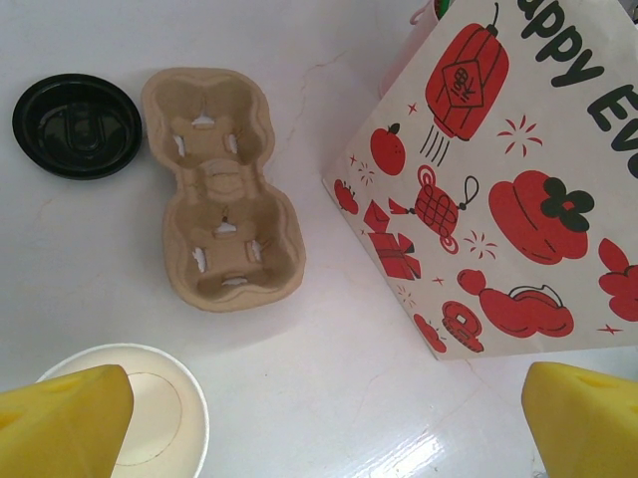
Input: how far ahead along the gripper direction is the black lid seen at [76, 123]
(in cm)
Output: 26.4 centimeters
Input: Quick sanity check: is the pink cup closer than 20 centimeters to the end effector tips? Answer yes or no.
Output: no
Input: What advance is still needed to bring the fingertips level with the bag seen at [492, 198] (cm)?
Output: 15.9 centimeters
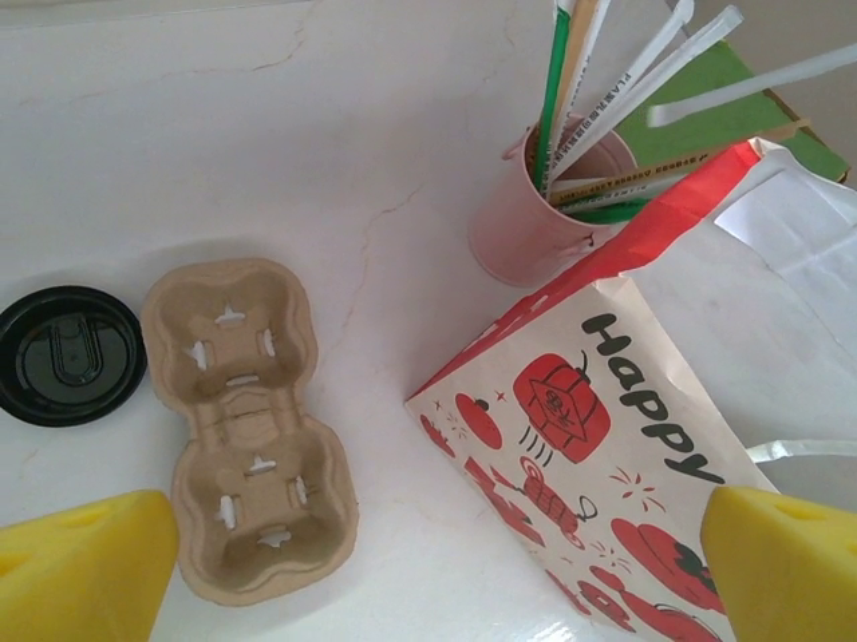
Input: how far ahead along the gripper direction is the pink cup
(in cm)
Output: 31.3 centimeters
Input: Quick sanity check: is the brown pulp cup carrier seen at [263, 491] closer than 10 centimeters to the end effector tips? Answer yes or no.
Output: no
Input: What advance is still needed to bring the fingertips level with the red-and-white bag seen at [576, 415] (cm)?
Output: 10.7 centimeters
